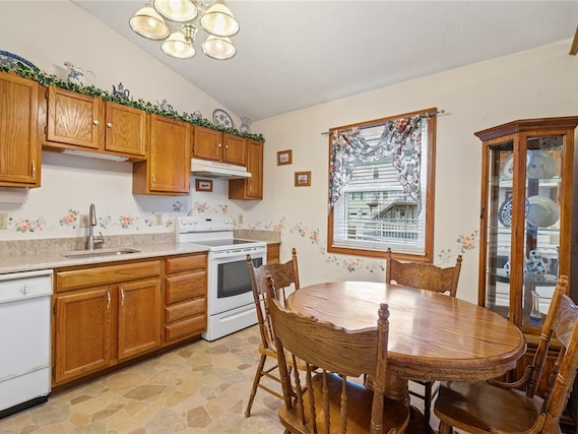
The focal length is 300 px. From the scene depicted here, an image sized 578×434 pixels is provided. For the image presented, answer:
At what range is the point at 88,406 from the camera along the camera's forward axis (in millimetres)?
1919

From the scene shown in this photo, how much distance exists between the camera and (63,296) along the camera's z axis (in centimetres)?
198

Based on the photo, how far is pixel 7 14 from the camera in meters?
2.20

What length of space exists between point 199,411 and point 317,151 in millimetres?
2634

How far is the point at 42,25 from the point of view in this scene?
236 cm

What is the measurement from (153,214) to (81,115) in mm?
1165

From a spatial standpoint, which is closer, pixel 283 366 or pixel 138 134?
pixel 283 366

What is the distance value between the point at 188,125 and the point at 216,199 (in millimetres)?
1045

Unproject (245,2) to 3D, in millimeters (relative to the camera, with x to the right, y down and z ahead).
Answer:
(-328, -1598, 2232)

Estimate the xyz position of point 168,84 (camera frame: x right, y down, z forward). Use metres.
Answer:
(-1.31, -1.43, 3.22)

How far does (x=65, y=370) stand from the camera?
2004 millimetres

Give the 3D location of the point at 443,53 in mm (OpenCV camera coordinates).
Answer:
(1207, -1282, 2393)

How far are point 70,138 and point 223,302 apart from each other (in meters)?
1.93

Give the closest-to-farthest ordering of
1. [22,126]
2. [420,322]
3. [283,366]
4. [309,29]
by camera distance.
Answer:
[283,366]
[420,322]
[22,126]
[309,29]

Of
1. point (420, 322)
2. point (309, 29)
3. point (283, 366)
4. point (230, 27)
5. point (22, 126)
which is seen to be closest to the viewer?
point (283, 366)

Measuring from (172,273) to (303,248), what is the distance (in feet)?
4.93

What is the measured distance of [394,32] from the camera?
2.27 m

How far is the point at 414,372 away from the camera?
1.05 meters

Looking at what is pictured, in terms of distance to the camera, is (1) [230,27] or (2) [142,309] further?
(2) [142,309]

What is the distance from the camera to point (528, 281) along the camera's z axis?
6.74ft

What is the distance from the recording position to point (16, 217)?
2.25 m

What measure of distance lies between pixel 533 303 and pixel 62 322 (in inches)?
125

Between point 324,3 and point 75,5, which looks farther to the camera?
point 75,5
